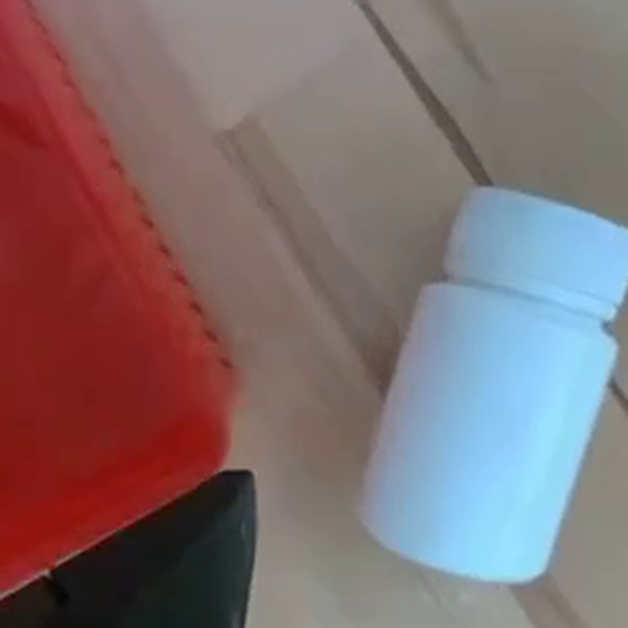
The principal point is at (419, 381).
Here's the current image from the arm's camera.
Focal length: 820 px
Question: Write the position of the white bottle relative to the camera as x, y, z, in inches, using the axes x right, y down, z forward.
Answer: (0.6, -0.1, 5.7)

